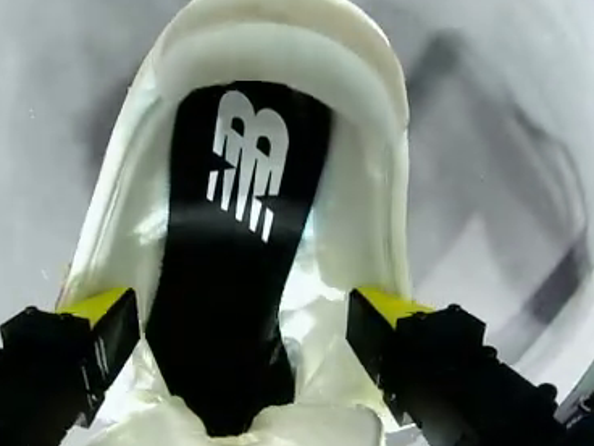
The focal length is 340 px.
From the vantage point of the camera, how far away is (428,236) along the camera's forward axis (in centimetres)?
21.5

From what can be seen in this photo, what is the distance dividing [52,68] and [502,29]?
0.910ft

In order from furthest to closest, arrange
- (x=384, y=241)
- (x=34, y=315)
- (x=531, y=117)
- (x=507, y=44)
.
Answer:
1. (x=531, y=117)
2. (x=507, y=44)
3. (x=384, y=241)
4. (x=34, y=315)

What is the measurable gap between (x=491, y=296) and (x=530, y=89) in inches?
6.59

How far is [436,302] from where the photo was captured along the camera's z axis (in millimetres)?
241

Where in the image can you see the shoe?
(268, 21)

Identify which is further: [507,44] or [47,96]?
[507,44]

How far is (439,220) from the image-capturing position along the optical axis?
213mm

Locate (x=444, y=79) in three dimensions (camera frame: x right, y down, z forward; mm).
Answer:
(91, -80, 178)

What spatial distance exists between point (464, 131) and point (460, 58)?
45mm

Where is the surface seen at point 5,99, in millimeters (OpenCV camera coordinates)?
(-157, -62, 127)

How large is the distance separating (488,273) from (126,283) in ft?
0.840

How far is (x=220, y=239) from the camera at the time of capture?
13.5 cm

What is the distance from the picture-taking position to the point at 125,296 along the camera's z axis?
9.4 cm

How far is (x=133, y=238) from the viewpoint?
0.338ft

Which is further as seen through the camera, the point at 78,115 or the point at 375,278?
the point at 78,115

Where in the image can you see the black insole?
(242, 201)

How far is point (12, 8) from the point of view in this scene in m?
0.108

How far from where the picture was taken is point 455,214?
214 mm
